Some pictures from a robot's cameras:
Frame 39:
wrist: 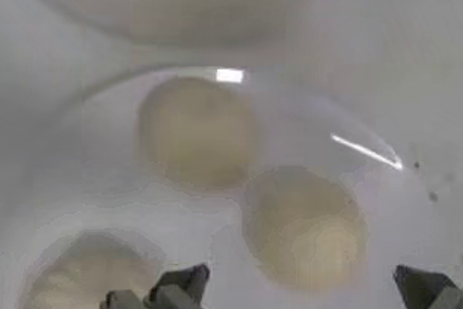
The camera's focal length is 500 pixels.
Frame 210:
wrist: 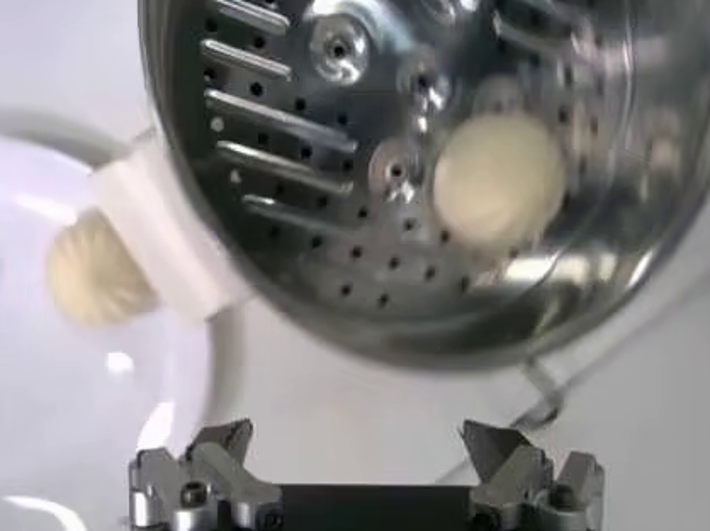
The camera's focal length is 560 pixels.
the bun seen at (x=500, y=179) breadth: 72 millimeters.
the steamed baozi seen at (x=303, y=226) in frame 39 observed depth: 358 millimeters.
